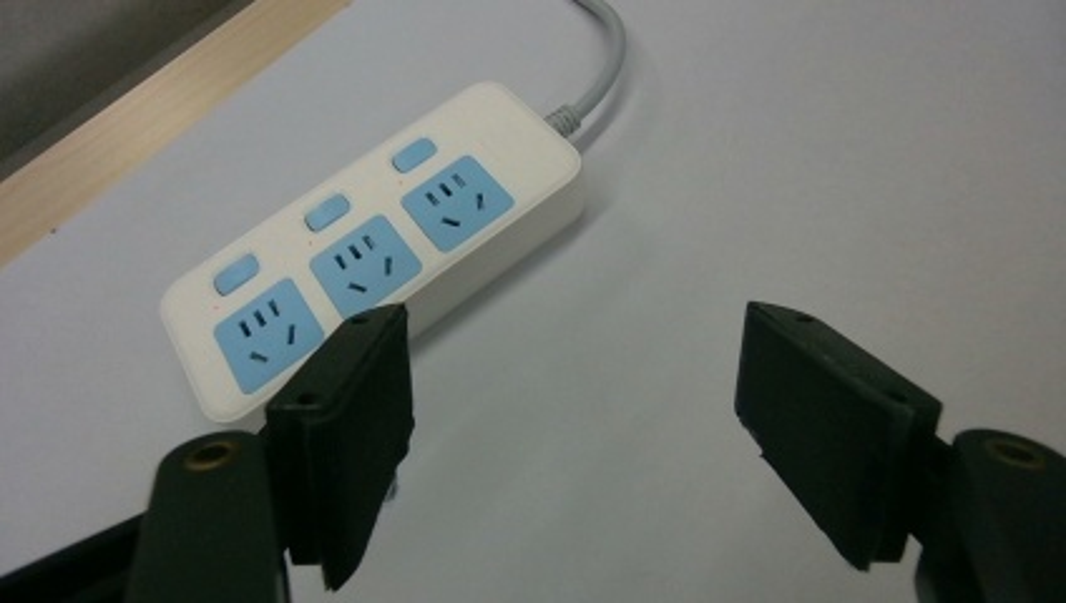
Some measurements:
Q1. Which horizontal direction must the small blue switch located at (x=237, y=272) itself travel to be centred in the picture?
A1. Right.

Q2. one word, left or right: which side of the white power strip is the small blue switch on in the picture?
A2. Left.

